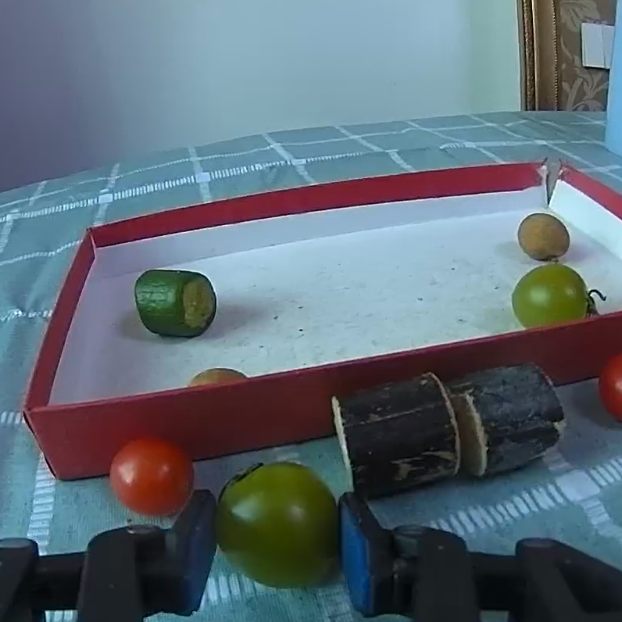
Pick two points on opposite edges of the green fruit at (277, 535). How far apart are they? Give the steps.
Physical span ~ 3.3 cm
Edge pixels: (277, 462), (277, 587)
Span in the image = 587 - 462 = 125 px
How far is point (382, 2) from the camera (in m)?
0.993
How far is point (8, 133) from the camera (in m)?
1.162
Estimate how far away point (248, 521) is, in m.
0.141
